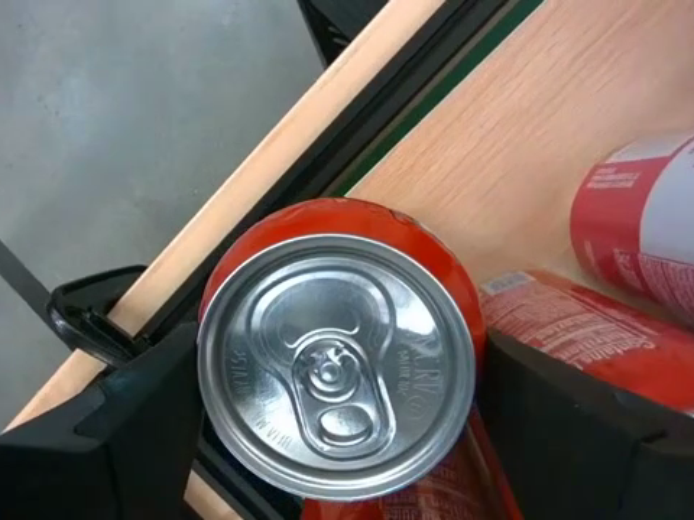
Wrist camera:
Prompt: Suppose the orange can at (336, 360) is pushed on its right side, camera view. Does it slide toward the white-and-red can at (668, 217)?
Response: No.

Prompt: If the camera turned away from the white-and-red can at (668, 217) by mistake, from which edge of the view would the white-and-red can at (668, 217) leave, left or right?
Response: Right.

